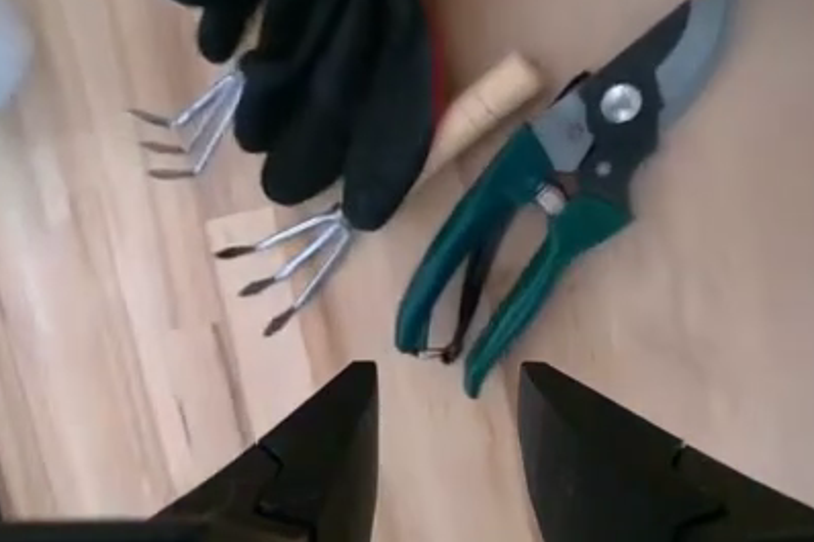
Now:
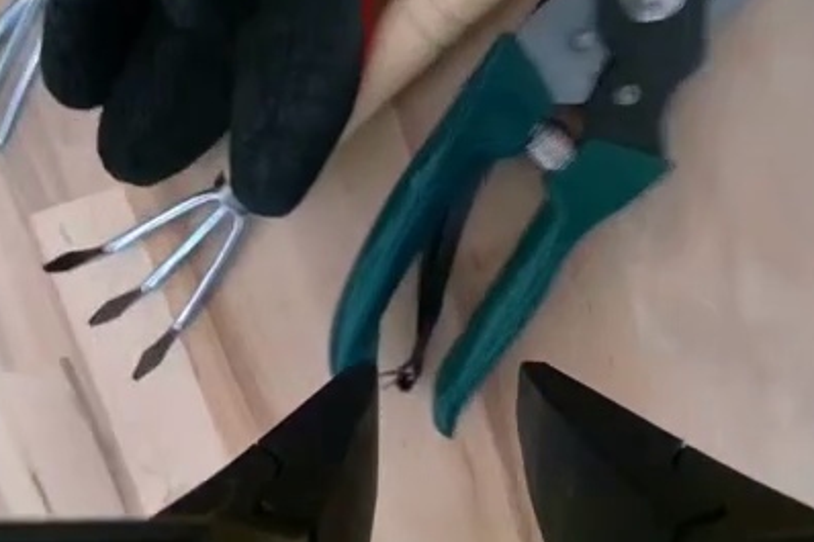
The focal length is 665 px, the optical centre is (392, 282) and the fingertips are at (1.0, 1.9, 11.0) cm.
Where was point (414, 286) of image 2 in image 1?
[459, 289]
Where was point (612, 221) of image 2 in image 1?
[594, 253]
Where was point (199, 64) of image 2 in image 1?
[329, 132]
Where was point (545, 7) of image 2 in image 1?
[552, 109]
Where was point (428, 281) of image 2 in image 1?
[469, 286]
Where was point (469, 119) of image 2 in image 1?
[497, 176]
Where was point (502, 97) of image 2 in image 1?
[520, 164]
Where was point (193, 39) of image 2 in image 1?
[327, 116]
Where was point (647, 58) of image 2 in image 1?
[618, 145]
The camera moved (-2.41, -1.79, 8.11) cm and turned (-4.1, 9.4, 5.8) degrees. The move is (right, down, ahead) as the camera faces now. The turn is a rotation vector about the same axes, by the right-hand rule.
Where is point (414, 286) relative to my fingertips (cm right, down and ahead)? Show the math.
In image 1: (459, 289)
Lens distortion: small
Without the rotation = (459, 289) rotated by (4.1, -9.4, -5.8) degrees = (348, 240)
Shift in x = 348 − 414 = -66 px
Pixels from centre = 348 − 392 = -44 px
Depth = (focal length × move right − pixels from centre × move ahead) / shift = (665 × (-2.41) − (-44) × 8.11) / (-66) = (-1602.65 − (-356.84)) / (-66) = -1245.81 / (-66) = 18.9 cm
Right of the camera = (x − centre x) × depth / focal length = (414 − 392) × 18.9 / 665 = 0.6 cm
Down from the camera = (y − centre y) × depth / focal length = (286 − 282) × 18.9 / 665 = 0.1 cm
From the fingertips = (right, down, depth) − fingertips = (0.6, 0.1, 18.9) − (1.0, 1.9, 11.0) = (-0.4, -1.8, 7.9) cm
If I closed now, would that point be between the fingertips? no
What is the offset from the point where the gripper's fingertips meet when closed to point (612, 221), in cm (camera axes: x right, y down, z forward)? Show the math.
In image 1: (594, 253)
Lens distortion: small
Without the rotation = (594, 253) rotated by (4.1, -9.4, -5.8) degrees = (474, 193)
Shift in x = 474 − 612 = -138 px
Pixels from centre = 474 − 392 = 82 px
Depth = (focal length × move right − pixels from centre × move ahead) / shift = (665 × (-2.41) − 82 × 8.11) / (-138) = (-1602.65 − 665.02) / (-138) = -2267.67 / (-138) = 16.4 cm
Right of the camera = (x − centre x) × depth / focal length = (612 − 392) × 16.4 / 665 = 5.4 cm
Down from the camera = (y − centre y) × depth / focal length = (221 − 282) × 16.4 / 665 = -1.5 cm
From the fingertips = (right, down, depth) − fingertips = (5.4, -1.5, 16.4) − (1.0, 1.9, 11.0) = (4.4, -3.4, 5.4) cm
If I closed now, would that point be between the fingertips? no
